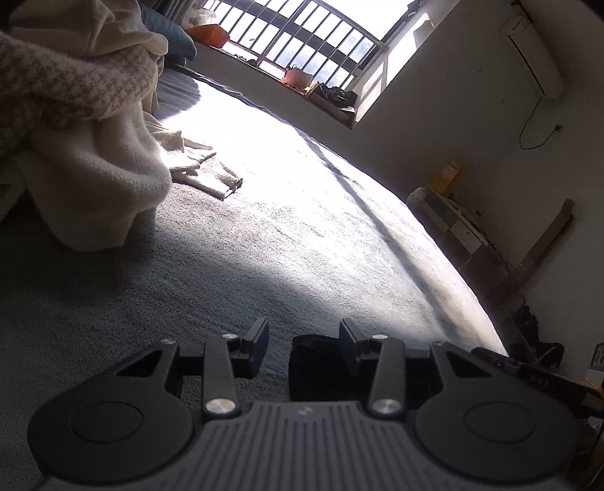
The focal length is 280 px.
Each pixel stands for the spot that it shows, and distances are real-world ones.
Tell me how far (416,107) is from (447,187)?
615 mm

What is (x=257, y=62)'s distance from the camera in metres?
2.013

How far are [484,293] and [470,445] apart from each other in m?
1.906

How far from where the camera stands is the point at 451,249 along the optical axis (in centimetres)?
158.5

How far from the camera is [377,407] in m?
0.061

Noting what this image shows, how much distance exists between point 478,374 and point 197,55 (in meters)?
1.990

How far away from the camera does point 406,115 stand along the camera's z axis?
5.530 ft

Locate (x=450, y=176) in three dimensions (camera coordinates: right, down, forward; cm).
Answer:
(104.9, -59.6, 177.5)

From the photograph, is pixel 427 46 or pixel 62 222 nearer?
pixel 62 222

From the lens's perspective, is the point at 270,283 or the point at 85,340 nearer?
the point at 85,340

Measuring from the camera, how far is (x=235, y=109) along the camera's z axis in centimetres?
73.6

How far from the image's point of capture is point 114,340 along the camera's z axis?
0.438 ft

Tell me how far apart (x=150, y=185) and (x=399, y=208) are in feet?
3.432

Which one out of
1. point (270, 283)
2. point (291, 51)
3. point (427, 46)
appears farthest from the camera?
point (291, 51)

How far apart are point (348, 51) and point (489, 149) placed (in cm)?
149.3

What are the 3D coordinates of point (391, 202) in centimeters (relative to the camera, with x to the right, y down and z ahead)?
(33.4, -21.9, 103.3)

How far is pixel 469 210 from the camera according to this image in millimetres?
1919

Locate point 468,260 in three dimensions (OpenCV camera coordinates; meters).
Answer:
(0.951, 0.003, 1.442)

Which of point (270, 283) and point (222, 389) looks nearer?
point (222, 389)

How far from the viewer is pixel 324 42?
197.2 centimetres

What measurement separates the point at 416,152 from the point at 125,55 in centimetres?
201.7

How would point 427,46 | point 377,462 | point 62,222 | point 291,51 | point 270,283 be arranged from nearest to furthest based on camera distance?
point 377,462, point 62,222, point 270,283, point 427,46, point 291,51

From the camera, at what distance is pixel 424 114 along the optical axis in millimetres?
1681
